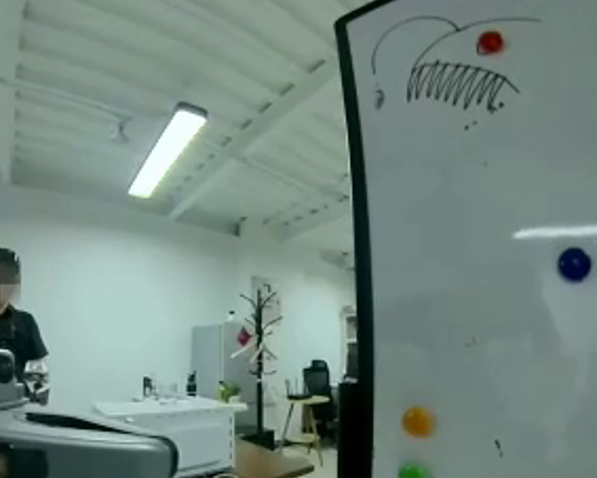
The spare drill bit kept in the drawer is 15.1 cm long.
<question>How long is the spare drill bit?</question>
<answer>15.1 cm</answer>
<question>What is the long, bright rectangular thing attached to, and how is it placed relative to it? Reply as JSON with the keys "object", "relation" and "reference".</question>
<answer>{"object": "light", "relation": "on", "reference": "ceiling"}</answer>
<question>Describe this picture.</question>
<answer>A room with white walls is seen from a low angle, with a board bearing marker scribbles and colourful round pieces on the right, and a person in a dark shirt at the left edge.</answer>
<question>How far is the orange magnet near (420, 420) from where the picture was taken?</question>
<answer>28 cm</answer>
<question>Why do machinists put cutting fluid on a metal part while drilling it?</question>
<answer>It cools and lubricates the cutting edge so the bit lasts longer and cuts more cleanly.</answer>
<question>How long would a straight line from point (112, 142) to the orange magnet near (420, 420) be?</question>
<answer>298 cm</answer>
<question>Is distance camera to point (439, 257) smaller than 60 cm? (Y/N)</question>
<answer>Y</answer>
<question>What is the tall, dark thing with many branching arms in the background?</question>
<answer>a coat rack</answer>
